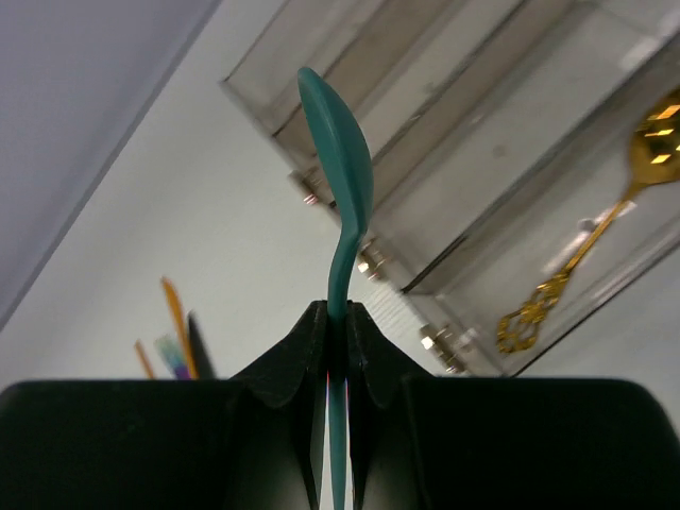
Of the surface at (133, 387) and the surface at (73, 45), the one in front from the camera's view is the surface at (133, 387).
Of the surface at (186, 275) and the surface at (57, 152), the shallower in depth is the surface at (186, 275).
In camera coordinates, the surface at (505, 347) has a depth of 11.3 inches.
